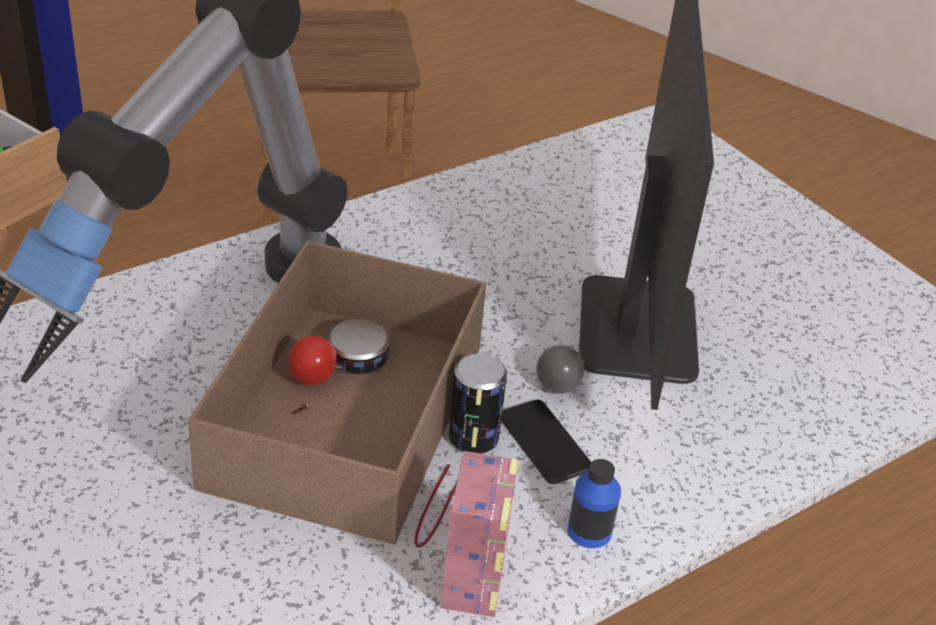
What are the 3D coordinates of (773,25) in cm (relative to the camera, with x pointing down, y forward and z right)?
(-97.8, 438.8, 104.3)

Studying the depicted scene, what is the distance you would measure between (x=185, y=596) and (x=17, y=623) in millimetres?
181

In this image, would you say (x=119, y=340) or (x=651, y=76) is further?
(x=651, y=76)

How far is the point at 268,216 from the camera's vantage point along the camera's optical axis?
3.552 m

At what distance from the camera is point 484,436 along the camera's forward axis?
1636 mm

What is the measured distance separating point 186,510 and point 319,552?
175 mm

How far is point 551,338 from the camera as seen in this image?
6.070 feet

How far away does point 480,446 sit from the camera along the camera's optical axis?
164.6 centimetres

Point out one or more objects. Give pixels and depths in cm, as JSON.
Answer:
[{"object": "box", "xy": [478, 533], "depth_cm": 137.7}, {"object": "monitor", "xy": [659, 233], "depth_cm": 170.8}]

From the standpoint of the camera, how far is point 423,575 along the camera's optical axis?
4.925ft

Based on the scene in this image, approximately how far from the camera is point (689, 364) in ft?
5.949

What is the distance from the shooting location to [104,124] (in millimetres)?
1483

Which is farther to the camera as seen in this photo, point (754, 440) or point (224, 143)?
point (224, 143)

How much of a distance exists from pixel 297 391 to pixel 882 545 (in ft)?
5.413

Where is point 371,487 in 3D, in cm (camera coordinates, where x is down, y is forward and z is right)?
(20.2, 148.3, -11.2)

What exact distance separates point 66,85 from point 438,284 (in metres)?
2.233

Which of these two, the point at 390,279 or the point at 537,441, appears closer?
the point at 537,441

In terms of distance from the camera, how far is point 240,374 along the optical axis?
163.2 cm
